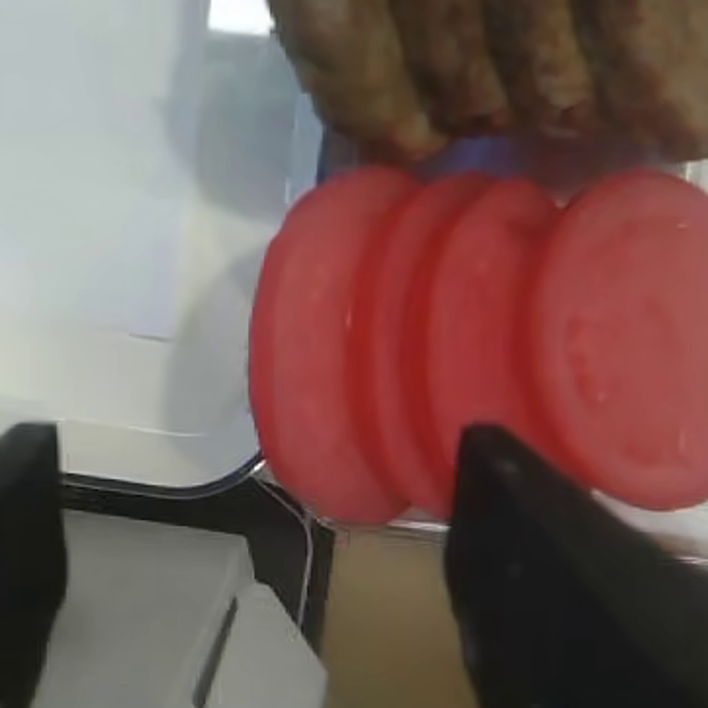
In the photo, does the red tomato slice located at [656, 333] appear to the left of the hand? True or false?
false

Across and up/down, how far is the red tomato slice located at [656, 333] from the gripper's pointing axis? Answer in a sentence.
Aligning the claw with the red tomato slice located at [656, 333] in the gripper's own frame takes 9.6 cm to the right and 2.4 cm down.

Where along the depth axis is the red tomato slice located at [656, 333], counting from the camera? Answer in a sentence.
The red tomato slice located at [656, 333] sits about 22.9 cm away.

